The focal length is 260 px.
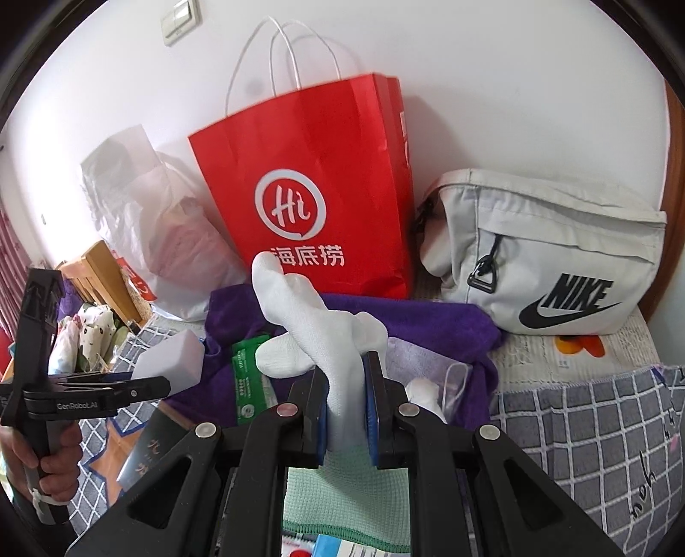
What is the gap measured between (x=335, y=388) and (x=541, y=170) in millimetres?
372

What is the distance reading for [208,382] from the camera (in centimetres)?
29.4

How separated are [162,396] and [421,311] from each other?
0.909 ft

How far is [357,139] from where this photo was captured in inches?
8.02

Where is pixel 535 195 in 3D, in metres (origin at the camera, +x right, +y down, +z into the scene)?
(0.178, -0.091, 0.191)

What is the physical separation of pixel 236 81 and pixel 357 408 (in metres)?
0.432

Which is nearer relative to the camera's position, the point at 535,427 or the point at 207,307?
the point at 535,427

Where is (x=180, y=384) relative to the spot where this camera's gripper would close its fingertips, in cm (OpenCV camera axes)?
(-14.8, 4.4, 5.6)

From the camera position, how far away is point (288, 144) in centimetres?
21.9

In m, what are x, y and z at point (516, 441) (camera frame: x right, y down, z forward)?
(0.157, 0.139, 0.180)

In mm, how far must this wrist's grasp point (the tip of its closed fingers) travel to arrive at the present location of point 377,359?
23

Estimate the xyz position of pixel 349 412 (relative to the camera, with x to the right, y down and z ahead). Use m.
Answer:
(0.000, 0.048, 0.097)

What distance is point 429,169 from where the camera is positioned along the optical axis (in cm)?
31.3

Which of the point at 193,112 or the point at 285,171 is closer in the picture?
the point at 285,171

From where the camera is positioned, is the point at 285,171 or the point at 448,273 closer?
the point at 285,171

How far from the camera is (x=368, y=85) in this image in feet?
0.555

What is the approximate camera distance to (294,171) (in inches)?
9.35

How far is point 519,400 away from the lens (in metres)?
0.208

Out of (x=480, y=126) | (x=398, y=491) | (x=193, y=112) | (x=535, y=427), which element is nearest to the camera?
(x=398, y=491)

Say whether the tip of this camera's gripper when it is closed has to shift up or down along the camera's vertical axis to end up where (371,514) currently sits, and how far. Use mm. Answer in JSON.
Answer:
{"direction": "down", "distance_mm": 66}

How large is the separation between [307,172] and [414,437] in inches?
9.40

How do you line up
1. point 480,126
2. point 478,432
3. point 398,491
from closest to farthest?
point 478,432
point 398,491
point 480,126

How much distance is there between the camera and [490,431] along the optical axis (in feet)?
0.206

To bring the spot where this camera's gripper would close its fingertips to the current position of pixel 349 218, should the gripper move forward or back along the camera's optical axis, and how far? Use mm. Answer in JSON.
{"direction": "forward", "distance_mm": 131}

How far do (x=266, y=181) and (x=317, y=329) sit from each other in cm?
20.4

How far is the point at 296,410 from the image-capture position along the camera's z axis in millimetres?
77

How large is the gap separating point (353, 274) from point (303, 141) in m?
0.159
